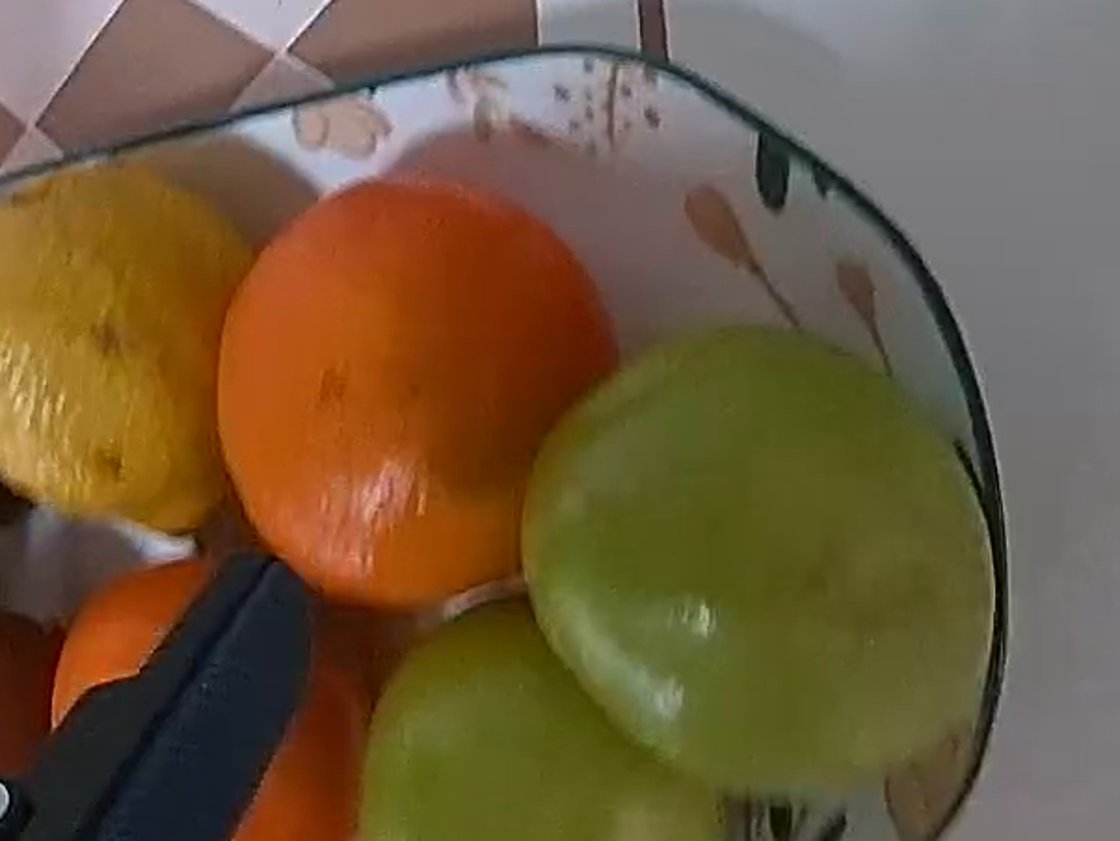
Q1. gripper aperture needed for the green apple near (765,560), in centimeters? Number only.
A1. 5.1

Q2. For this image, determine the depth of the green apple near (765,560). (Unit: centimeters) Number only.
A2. 11.7

